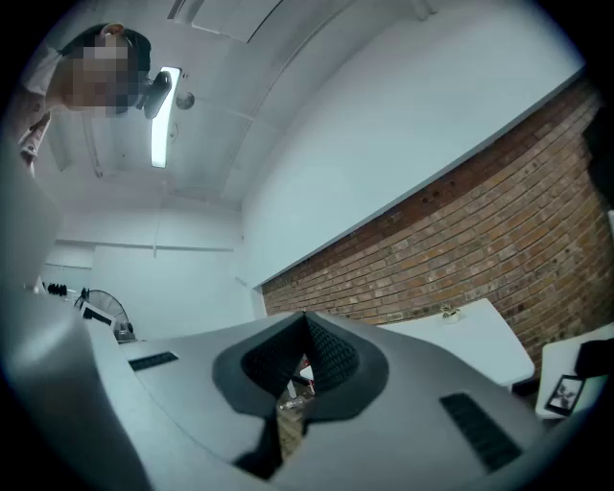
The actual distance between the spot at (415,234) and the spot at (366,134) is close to 0.73m.
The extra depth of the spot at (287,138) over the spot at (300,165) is 0.25m.
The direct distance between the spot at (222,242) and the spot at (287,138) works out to 1.89m.
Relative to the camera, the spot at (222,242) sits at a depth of 2.24m.
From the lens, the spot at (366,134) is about 0.81m away.
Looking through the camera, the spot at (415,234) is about 0.73m away.
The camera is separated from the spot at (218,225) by 2.32m.
